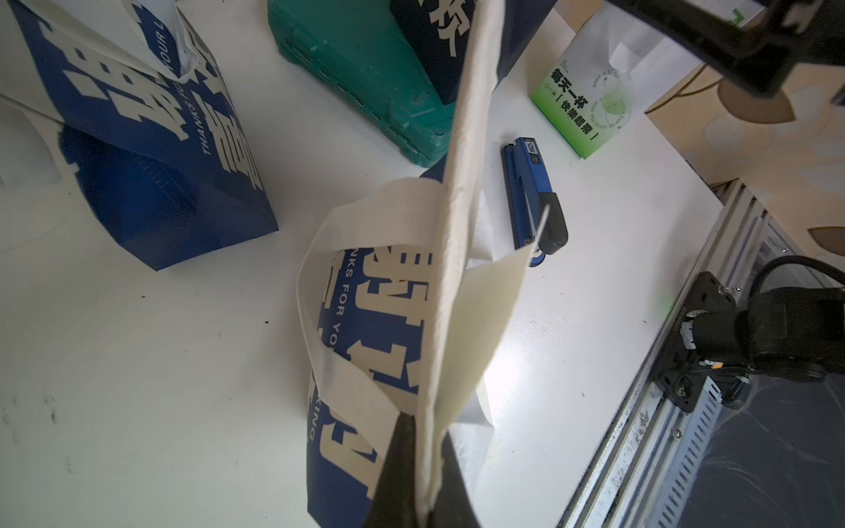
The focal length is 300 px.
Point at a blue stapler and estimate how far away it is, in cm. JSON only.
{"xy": [526, 177], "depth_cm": 36.4}
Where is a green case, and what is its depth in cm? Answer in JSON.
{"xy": [341, 37], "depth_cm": 31.4}
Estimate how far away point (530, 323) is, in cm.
36.6
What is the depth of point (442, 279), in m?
0.087
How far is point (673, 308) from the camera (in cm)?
42.9
